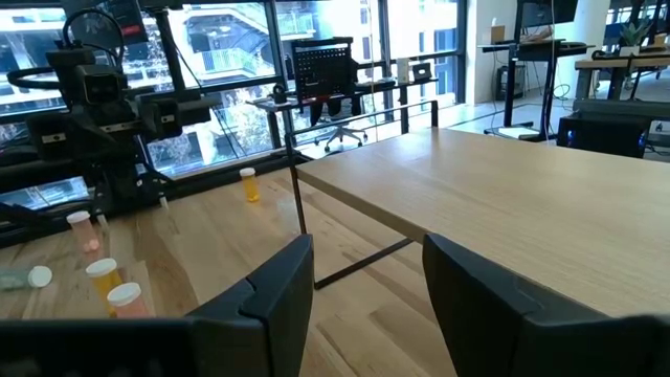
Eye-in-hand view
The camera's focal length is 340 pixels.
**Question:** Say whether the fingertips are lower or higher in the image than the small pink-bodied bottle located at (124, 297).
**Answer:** higher

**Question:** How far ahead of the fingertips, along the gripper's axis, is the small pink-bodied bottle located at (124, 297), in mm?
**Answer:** 153 mm

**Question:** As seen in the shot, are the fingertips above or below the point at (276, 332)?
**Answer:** above

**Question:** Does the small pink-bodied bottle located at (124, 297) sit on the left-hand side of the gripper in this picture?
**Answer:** yep

